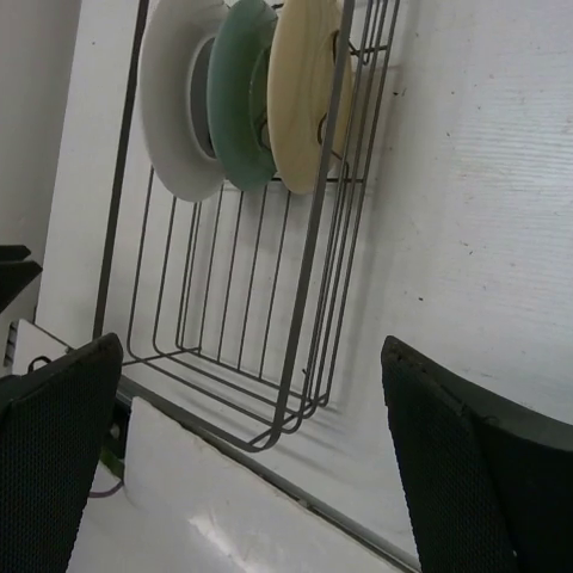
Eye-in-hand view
Question: From the tips of the fingers, how far forward along the approach axis is the tan plate located at (300, 78)? A rough figure will do. Say it as you would aloud.
Answer: Twenty-two centimetres

Question: Along the line the hand is pointing, how far ahead of the fingertips does the white plate located at (180, 30) lie? A rough figure will do. Say it as you would aloud.
Answer: Thirty centimetres

Question: Along the gripper's axis, how far is the teal plate located at (236, 84) ahead of the jaws? A rough figure will do. Say it as you would aloud.
Answer: Twenty-six centimetres

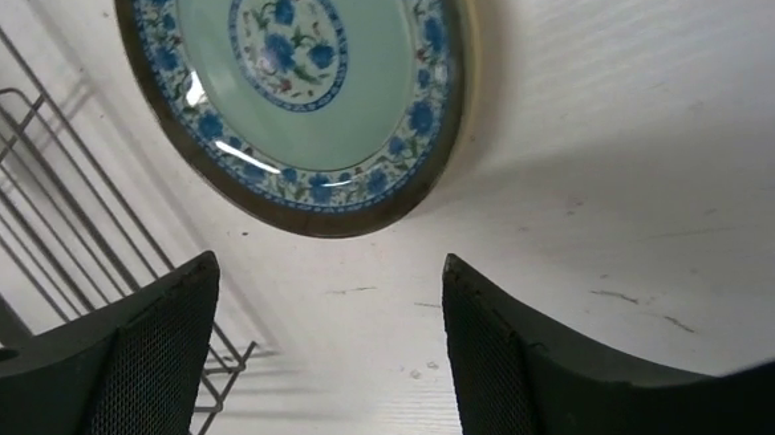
Question: From the tips of the fingers, how far forward along the approach axis is the teal plate located at (287, 13)? A rough figure will do. Say it as you would aloud.
Answer: Nine centimetres

